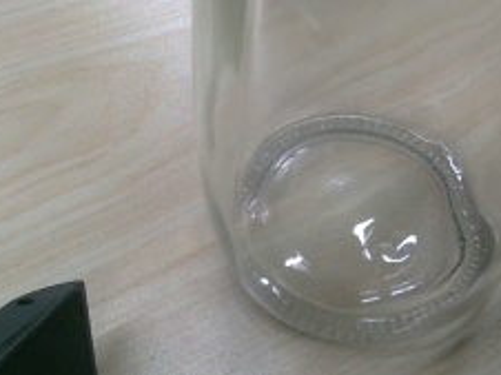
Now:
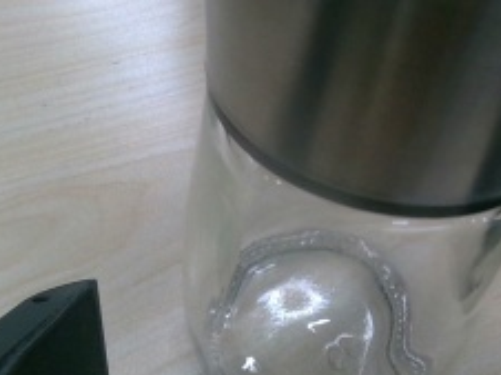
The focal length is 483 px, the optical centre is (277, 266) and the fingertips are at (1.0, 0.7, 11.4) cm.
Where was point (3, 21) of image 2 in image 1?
out of view
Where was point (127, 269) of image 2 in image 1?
[140, 155]
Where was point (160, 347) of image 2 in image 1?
[180, 238]
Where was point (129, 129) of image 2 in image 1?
[138, 6]
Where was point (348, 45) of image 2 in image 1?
out of view
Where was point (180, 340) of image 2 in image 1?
[202, 230]
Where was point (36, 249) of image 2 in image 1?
[39, 137]
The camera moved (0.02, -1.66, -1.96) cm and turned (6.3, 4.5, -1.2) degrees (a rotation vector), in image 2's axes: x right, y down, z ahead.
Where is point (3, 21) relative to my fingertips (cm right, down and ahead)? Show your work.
Match in image 1: out of view, so can't triangulate
Estimated depth: about 20.6 cm
Right of the camera: about -11.8 cm
Down from the camera: about -10.6 cm
From the fingertips = (right, down, depth) - fingertips = (-11.8, -10.6, 20.6) - (1.0, 0.7, 11.4) = (-12.8, -11.3, 9.2) cm
Between the fingers? no
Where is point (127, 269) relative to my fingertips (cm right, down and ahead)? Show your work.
Match in image 1: (140, 155)
Lens distortion: small
Corrected for the turn = (140, 155) rotated by (-6.3, -4.5, 1.2) degrees = (103, 204)
Disparity in y = 204 - 269 = -65 px
Pixels from centre = 204 - 266 = -62 px
Depth = (focal length * move down - pixels from centre * move ahead) / disparity = (483 * (-1.66) - (-62) * (-1.96)) / (-65) = (-801.78 - 121.52) / (-65) = -923.3 / (-65) = 14.2 cm
Right of the camera = (x - centre x) * depth / focal length = (127 - 277) * 14.2 / 483 = -4.4 cm
Down from the camera = (y - centre y) * depth / focal length = (269 - 266) * 14.2 / 483 = 0.1 cm
From the fingertips = (right, down, depth) - fingertips = (-4.4, 0.1, 14.2) - (1.0, 0.7, 11.4) = (-5.4, -0.6, 2.8) cm
Between the fingers? no
